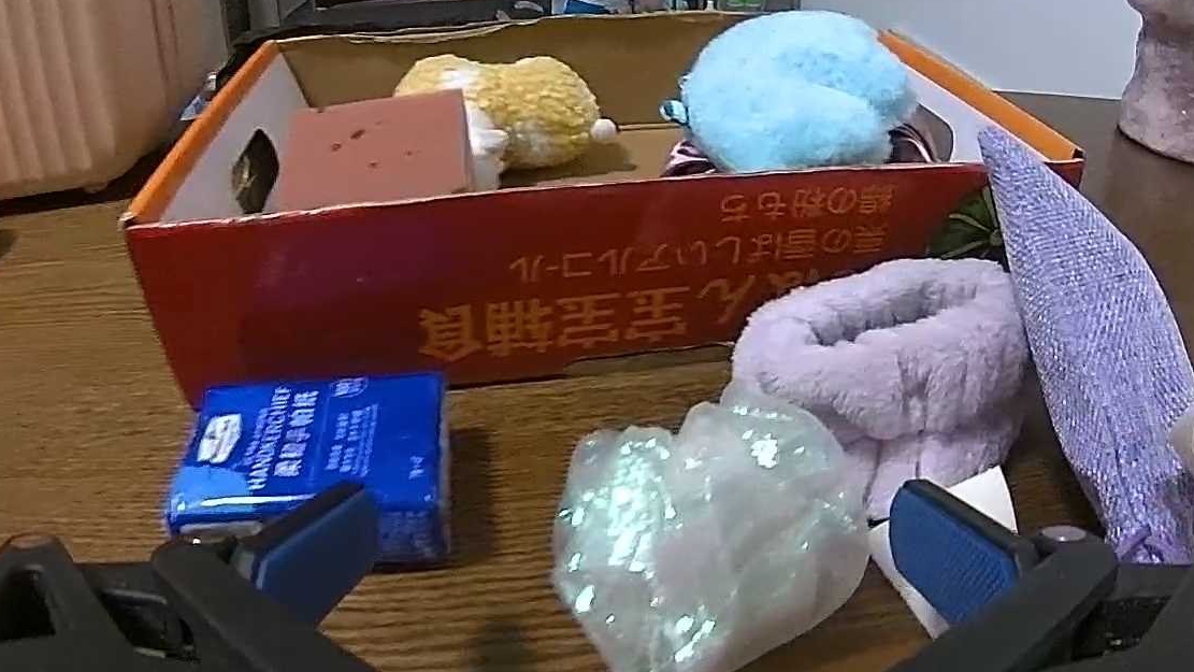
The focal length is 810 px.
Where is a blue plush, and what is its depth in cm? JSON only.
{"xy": [797, 95], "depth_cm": 27.4}
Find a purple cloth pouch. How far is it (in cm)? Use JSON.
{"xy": [1093, 347], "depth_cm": 17.6}
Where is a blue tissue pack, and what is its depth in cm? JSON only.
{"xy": [319, 449], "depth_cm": 19.3}
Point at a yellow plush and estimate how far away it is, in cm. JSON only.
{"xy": [513, 100], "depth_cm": 36.9}
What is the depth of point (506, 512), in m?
0.213
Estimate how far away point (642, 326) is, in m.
0.256
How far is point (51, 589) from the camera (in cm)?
7.0
